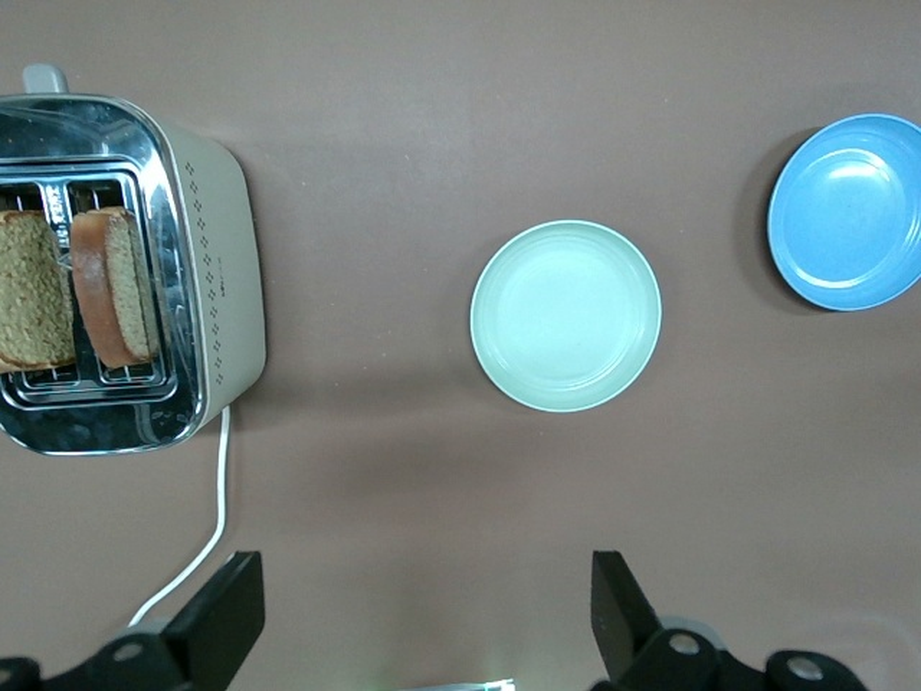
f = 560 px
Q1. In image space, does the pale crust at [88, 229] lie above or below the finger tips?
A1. The pale crust at [88, 229] appears above the finger tips in the shot.

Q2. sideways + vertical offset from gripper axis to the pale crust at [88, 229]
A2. The gripper should go 22.1 cm left and 12.1 cm up.

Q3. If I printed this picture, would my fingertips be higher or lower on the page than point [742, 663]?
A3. In the picture, the fingertips appear higher than point [742, 663].

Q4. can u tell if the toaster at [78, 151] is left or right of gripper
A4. That's left.

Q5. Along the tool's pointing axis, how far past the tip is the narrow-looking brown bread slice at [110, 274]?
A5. 18.7 cm.

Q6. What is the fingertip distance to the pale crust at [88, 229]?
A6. The pale crust at [88, 229] is 31.3 cm away.

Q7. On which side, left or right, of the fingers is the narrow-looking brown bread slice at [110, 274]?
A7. Pretty sure it's left.

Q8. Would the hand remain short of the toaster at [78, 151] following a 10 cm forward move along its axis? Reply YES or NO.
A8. YES.

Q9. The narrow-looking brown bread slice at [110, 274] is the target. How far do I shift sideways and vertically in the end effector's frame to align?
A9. Go 21.0 cm left and 9.4 cm up.

